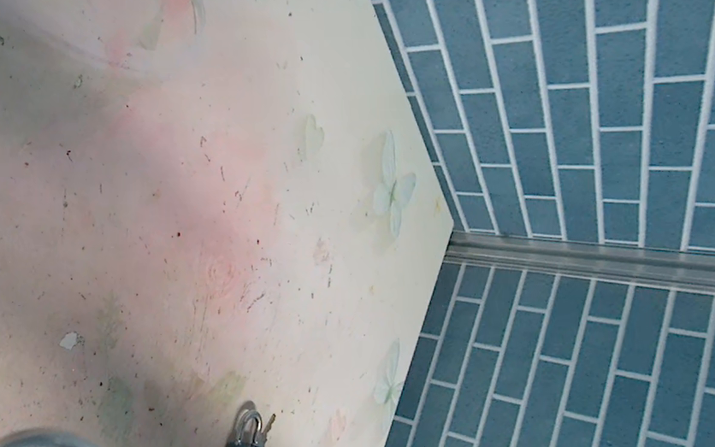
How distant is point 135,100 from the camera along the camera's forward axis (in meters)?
0.34

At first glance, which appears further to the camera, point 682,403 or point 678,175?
point 682,403

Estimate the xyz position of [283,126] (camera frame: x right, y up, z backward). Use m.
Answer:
(-0.065, 0.072, -0.483)

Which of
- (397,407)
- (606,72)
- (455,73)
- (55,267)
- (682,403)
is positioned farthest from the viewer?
(397,407)

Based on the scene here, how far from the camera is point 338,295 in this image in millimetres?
602

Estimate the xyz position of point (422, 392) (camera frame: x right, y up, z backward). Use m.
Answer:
(0.083, -0.231, -0.860)

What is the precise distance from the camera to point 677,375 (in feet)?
2.58

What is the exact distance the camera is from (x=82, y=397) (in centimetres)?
30.9

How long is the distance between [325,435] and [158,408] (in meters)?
0.28

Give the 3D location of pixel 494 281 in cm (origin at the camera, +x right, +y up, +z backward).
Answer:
(18.1, -8.5, -91.0)

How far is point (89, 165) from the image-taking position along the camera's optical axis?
1.006 ft

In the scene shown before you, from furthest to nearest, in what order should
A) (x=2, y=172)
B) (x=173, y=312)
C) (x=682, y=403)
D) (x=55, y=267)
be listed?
(x=682, y=403)
(x=173, y=312)
(x=55, y=267)
(x=2, y=172)

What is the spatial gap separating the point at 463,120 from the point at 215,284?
1.312 feet

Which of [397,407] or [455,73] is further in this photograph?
[397,407]

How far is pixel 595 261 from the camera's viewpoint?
0.86 m

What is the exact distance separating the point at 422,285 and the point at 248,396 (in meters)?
0.39

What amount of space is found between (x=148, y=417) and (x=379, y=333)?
15.06 inches

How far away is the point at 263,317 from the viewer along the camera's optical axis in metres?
0.48

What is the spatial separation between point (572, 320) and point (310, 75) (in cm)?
51.7

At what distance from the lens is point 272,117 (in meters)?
0.47

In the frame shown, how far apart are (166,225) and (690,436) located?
0.66 metres

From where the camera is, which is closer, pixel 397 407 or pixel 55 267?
pixel 55 267

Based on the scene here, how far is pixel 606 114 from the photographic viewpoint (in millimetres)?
665
